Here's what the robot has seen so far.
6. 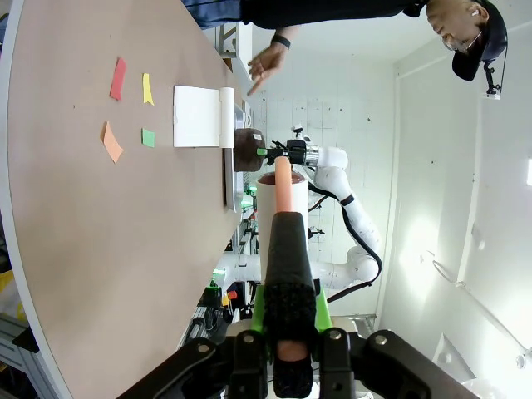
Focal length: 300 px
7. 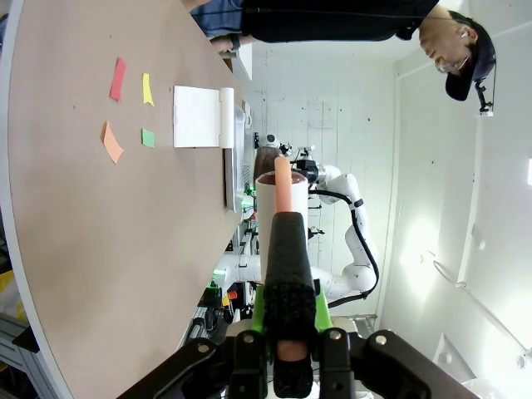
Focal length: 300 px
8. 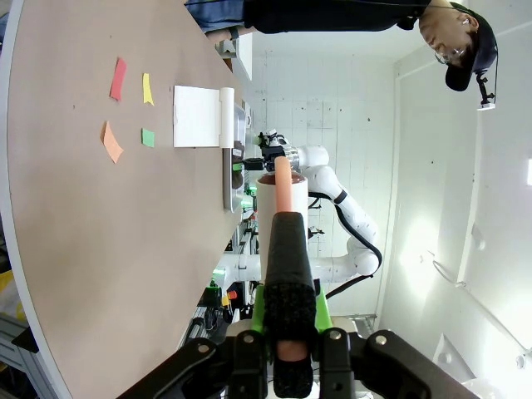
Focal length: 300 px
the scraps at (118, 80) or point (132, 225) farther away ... point (132, 225)
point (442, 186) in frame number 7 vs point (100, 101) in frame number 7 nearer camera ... point (100, 101) in frame number 7
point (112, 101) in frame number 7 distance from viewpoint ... 28 centimeters
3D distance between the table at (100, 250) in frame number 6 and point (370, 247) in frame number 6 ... 99 centimeters
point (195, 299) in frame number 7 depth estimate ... 61 centimeters
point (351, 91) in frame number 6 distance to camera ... 376 centimeters
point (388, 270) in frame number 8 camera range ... 398 centimeters
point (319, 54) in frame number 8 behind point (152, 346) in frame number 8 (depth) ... 333 centimeters
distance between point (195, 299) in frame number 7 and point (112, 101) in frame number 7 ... 45 centimeters
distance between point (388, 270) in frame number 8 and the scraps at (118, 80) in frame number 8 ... 429 centimeters
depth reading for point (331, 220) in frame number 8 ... 388 centimeters
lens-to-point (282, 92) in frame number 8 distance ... 384 centimeters
